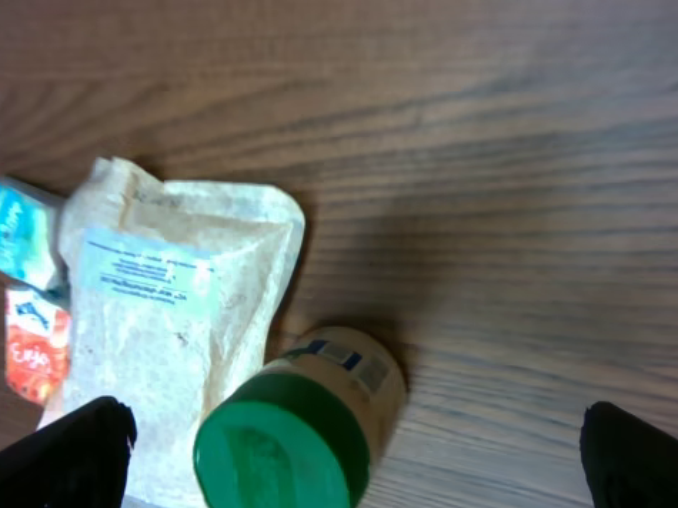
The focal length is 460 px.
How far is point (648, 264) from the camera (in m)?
0.190
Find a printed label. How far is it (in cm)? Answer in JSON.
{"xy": [136, 268], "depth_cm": 22.9}
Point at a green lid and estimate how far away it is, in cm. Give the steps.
Pixel: (281, 451)
Edges: (196, 443), (366, 443)
Size in pixels = 366 − 196 = 170 px
Real size ≈ 6.5 cm
Depth = focal length × real size / size in pixels = 460 × 6.5 / 170 = 17.6 cm
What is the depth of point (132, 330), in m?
0.238
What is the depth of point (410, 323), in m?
0.229
